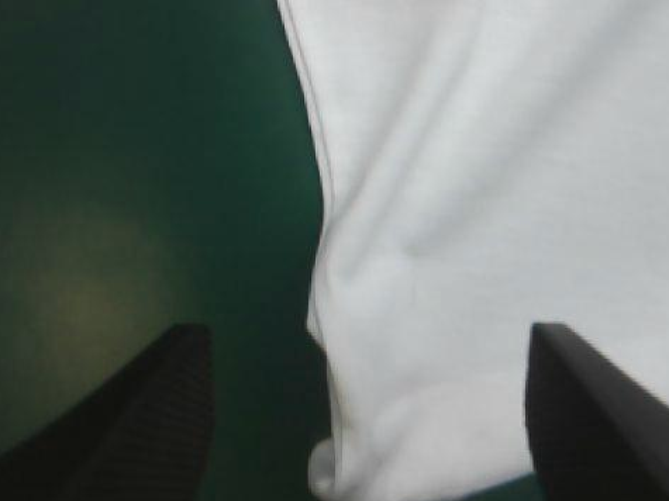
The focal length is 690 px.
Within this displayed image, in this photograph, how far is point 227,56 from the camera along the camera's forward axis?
8.29 inches

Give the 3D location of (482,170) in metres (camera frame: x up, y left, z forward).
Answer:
(0.025, -0.046, 0.212)

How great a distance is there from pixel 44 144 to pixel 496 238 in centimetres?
14.1

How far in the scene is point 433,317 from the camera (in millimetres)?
217

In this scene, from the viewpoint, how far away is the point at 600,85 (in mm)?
209

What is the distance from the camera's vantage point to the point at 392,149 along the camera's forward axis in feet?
0.690

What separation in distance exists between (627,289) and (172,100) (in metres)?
0.152

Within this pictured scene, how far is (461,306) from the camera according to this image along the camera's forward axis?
217 mm

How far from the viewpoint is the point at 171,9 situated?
0.209 meters

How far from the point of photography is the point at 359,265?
215 mm

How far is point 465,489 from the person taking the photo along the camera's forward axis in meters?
0.222

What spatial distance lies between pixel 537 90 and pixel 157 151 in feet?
0.388

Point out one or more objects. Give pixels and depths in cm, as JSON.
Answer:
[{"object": "T-shirt", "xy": [542, 166], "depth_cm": 21.2}]

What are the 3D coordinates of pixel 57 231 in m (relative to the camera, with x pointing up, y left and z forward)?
(0.006, 0.084, 0.218)

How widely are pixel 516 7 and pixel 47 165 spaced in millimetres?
151
